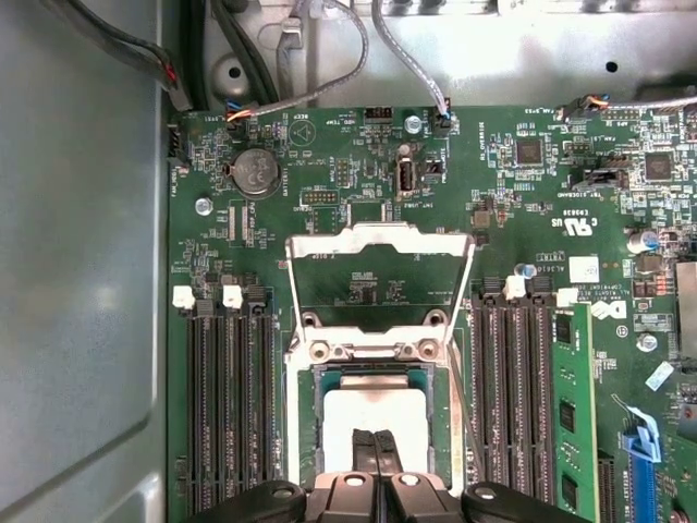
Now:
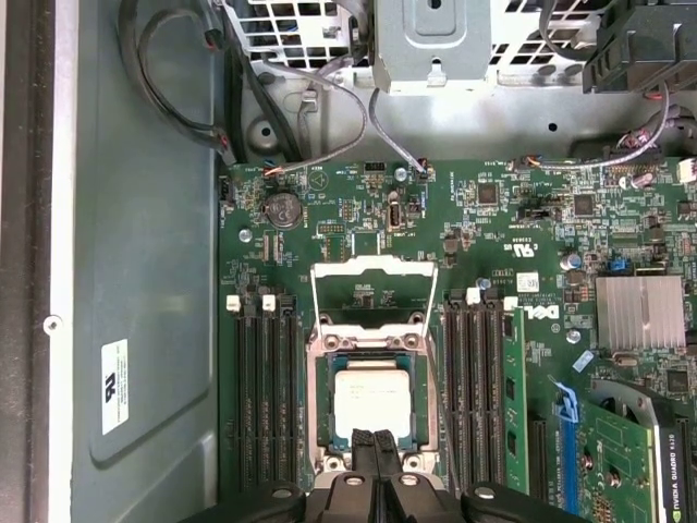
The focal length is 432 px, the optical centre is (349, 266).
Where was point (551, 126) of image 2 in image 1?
[610, 66]
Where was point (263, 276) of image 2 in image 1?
[227, 261]
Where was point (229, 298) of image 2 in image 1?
[177, 289]
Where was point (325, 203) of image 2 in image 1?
[311, 163]
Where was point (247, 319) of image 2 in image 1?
[206, 320]
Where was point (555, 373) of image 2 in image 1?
[622, 392]
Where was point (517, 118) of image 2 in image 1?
[565, 55]
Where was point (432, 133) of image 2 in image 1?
[454, 75]
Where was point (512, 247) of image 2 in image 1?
[563, 223]
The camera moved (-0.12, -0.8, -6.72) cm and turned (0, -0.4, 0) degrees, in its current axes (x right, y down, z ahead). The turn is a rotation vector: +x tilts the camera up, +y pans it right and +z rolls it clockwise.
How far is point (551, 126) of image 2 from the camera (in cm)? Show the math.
In image 1: (610, 66)
Lens distortion: small
Corrected for the turn = (610, 66) rotated by (0, 0.4, 0) degrees = (614, 65)
Shift in x = 614 - 551 = 63 px
Pixels from centre = 614 - 349 = 265 px
Depth = (focal length * move right - pixels from centre * move ahead) / shift = (432 * (-0.12) - 265 * (-6.72)) / 63 = (-51.84 - (-1780.8)) / 63 = 1728.96 / 63 = 27.4 cm
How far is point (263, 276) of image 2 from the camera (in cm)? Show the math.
In image 1: (227, 261)
Lens distortion: small
Corrected for the turn = (227, 261) rotated by (0, 0.4, 0) degrees = (230, 261)
Shift in x = 230 - 263 = -33 px
Pixels from centre = 230 - 349 = -119 px
Depth = (focal length * move right - pixels from centre * move ahead) / shift = (432 * (-0.12) - (-119) * (-6.72)) / (-33) = (-51.84 - 799.68) / (-33) = -851.52 / (-33) = 25.8 cm
